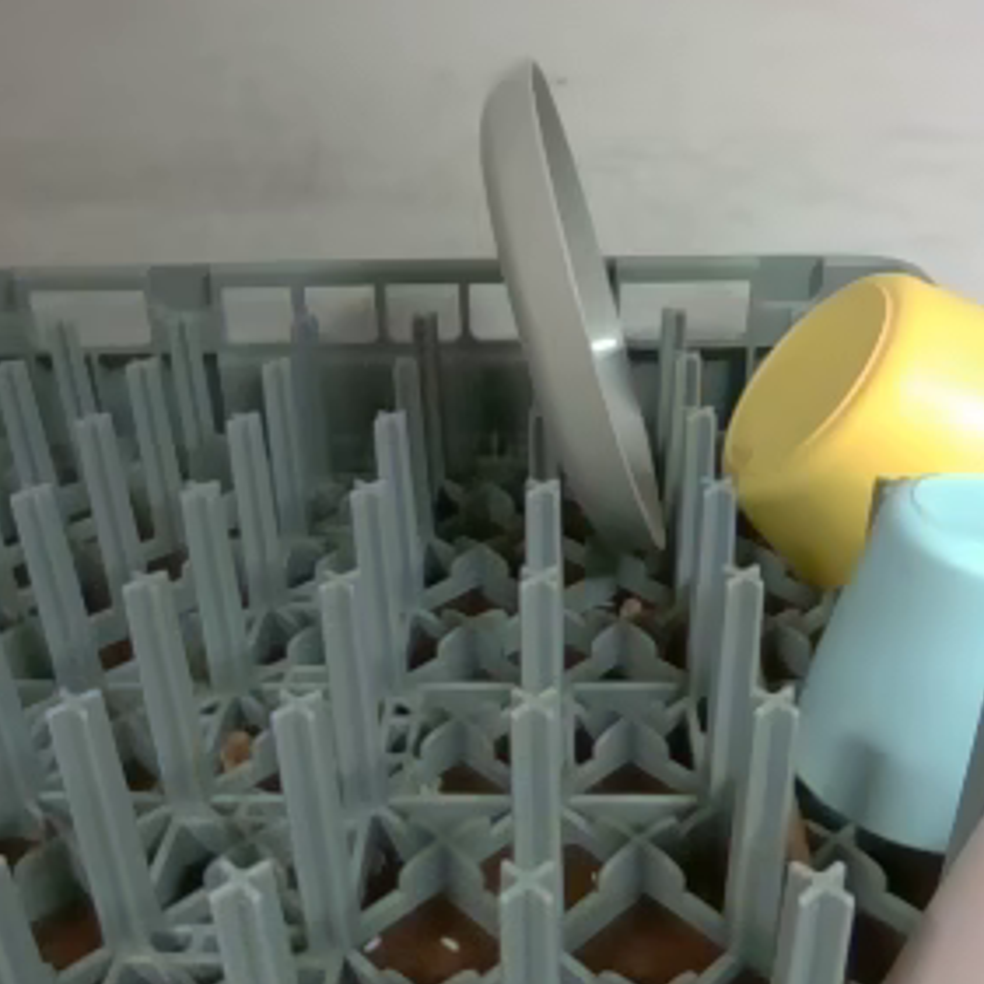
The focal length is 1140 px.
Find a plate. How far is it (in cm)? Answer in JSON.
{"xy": [569, 299], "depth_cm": 34.0}
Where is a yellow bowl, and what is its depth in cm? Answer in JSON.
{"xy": [884, 421], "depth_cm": 36.5}
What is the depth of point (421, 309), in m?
0.554
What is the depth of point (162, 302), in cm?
54.4
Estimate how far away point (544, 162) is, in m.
0.349
